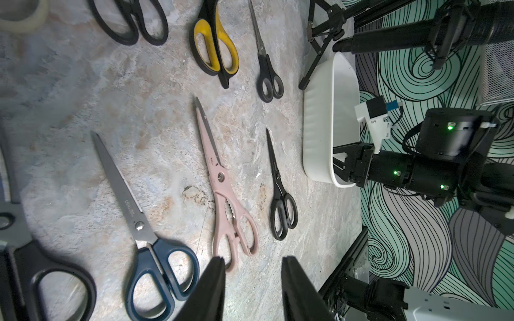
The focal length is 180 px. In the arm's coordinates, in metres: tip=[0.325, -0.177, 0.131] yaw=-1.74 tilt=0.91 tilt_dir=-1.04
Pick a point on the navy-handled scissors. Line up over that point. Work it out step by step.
Navy-handled scissors: pixel (148, 243)
Spot straight below the gripper: (168, 222)
Error right in the picture ~ -0.018 m
Error up in the picture ~ -0.014 m
Picture right, in the arm's axes = (cos(yaw), sin(yaw)) = (cos(-1.74), sin(-1.74)) = (-0.168, -0.986)
Picture up, in the arm's axes = (-sin(yaw), cos(yaw)) = (0.986, -0.168)
Move = error right * picture right + error up * picture up = -0.018 * (-0.168, -0.986) + (-0.014) * (0.986, -0.168) = (-0.011, 0.020) m
New position = tip + move = (0.325, -0.177) + (-0.011, 0.020) = (0.314, -0.157) m
Length of the move = sqrt((-0.011)**2 + 0.020**2) = 0.023 m
Lined up before the move (within 0.02 m)? 0.023 >= 0.02, so no
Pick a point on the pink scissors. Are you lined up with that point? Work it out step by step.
Pink scissors: pixel (218, 174)
Spot straight below the gripper: (168, 222)
Error right in the picture ~ 0.053 m
Error up in the picture ~ 0.046 m
Picture right, in the arm's axes = (cos(yaw), sin(yaw)) = (cos(-1.74), sin(-1.74)) = (-0.168, -0.986)
Picture up, in the arm's axes = (-sin(yaw), cos(yaw)) = (0.986, -0.168)
Move = error right * picture right + error up * picture up = 0.053 * (-0.168, -0.986) + 0.046 * (0.986, -0.168) = (0.036, -0.060) m
New position = tip + move = (0.325, -0.177) + (0.036, -0.060) = (0.361, -0.237) m
Length of the move = sqrt(0.036**2 + (-0.060)**2) = 0.070 m
Lined up (within 0.02 m)? 0.070 >= 0.02, so no
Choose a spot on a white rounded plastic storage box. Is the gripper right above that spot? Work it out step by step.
White rounded plastic storage box: pixel (331, 98)
Spot straight below the gripper: (168, 222)
Error right in the picture ~ 0.244 m
Error up in the picture ~ 0.170 m
Picture right, in the arm's axes = (cos(yaw), sin(yaw)) = (cos(-1.74), sin(-1.74)) = (-0.168, -0.986)
Picture up, in the arm's axes = (-sin(yaw), cos(yaw)) = (0.986, -0.168)
Move = error right * picture right + error up * picture up = 0.244 * (-0.168, -0.986) + 0.170 * (0.986, -0.168) = (0.127, -0.269) m
New position = tip + move = (0.325, -0.177) + (0.127, -0.269) = (0.452, -0.446) m
Length of the move = sqrt(0.127**2 + (-0.269)**2) = 0.297 m
Lined up (within 0.02 m)? 0.297 >= 0.02, so no
